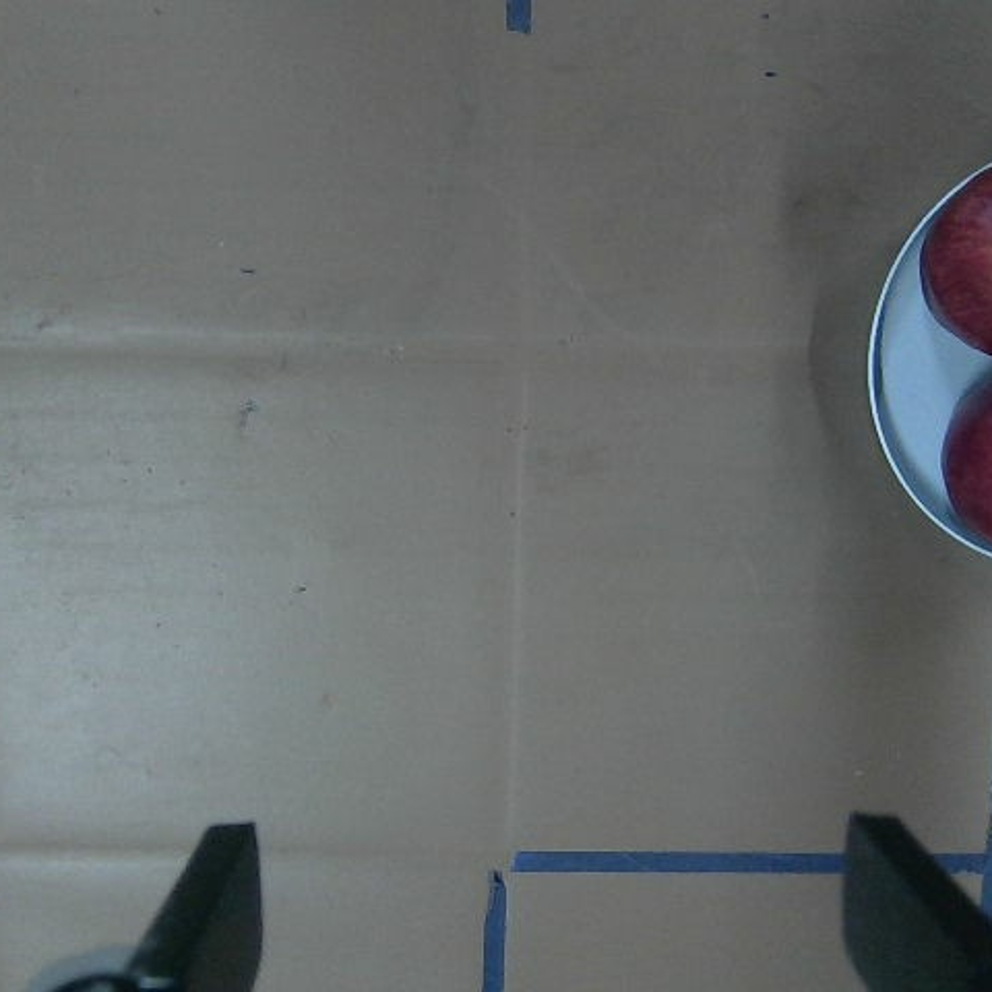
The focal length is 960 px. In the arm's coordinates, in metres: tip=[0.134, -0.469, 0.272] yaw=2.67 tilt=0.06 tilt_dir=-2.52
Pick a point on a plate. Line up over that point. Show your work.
Plate: pixel (922, 370)
Going straight down, the gripper lands at: (492, 595)
Error right in the image: about 0.189 m
Error up in the image: about 0.096 m
Image right, in the arm's axes = (cos(yaw), sin(yaw)) = (cos(2.67), sin(2.67)) = (-0.891, 0.454)
Image up, in the arm's axes = (-sin(yaw), cos(yaw)) = (-0.454, -0.891)
Move = error right * image right + error up * image up = 0.189 * (-0.891, 0.454) + 0.096 * (-0.454, -0.891) = (-0.212, 0.000) m
Goal = tip + move = (0.134, -0.469) + (-0.212, 0.000) = (-0.078, -0.469) m
Distance to move = sqrt((-0.212)^2 + 0.000^2) = 0.212 m
Lined up already (within 0.02 m)? 0.212 >= 0.02, so no
